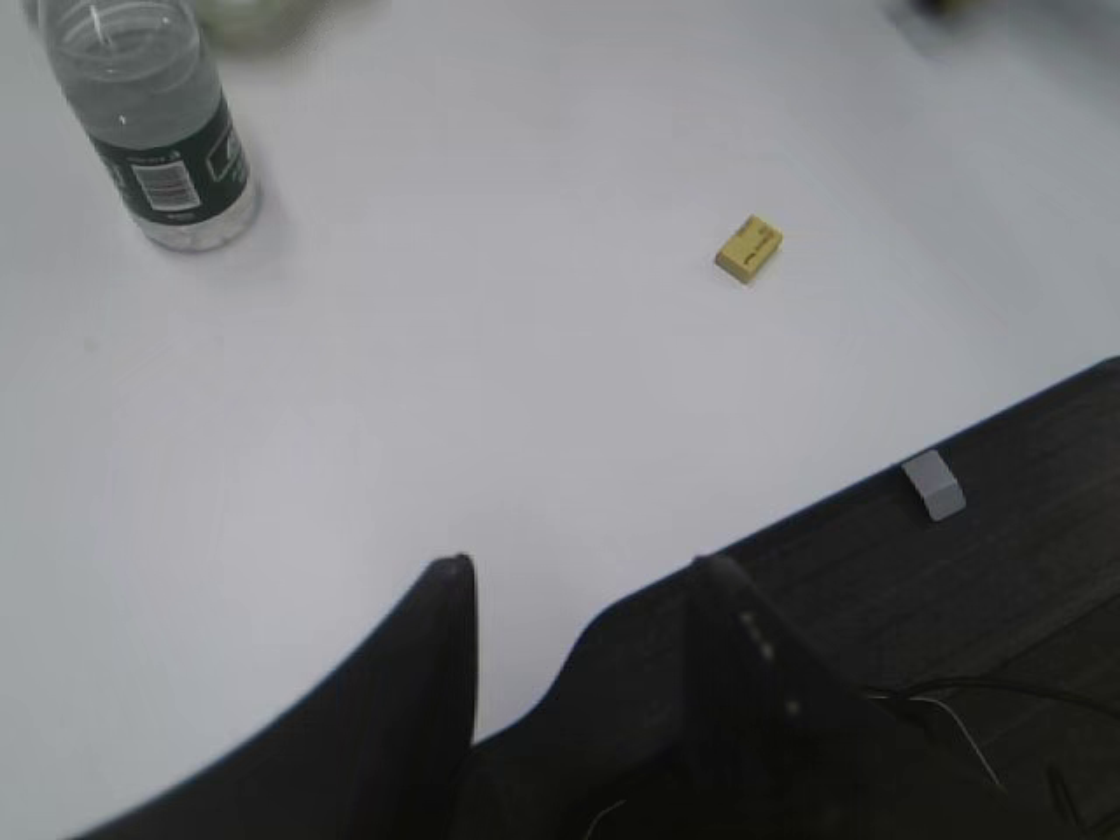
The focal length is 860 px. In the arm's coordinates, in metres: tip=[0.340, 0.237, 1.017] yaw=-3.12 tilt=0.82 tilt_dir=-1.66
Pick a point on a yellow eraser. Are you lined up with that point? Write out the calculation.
Yellow eraser: at (756, 240)
Going straight down, the gripper lands at: (497, 735)
Gap right in the image ≈ 0.125 m
Gap up in the image ≈ 0.240 m
Image right, in the arm's axes = (cos(yaw), sin(yaw)) = (cos(-3.12), sin(-3.12)) = (-1.000, -0.022)
Image up, in the arm's axes = (-sin(yaw), cos(yaw)) = (0.022, -1.000)
Move = gap right × image right + gap up × image up = 0.125 × (-1.000, -0.022) + 0.240 × (0.022, -1.000) = (-0.120, -0.243) m
New position = tip + move = (0.340, 0.237) + (-0.120, -0.243) = (0.220, -0.006) m
Distance to move = √((-0.120)² + (-0.243)²) = 0.271 m
Lined up (within 0.02 m)? 0.271 ≥ 0.02, so no
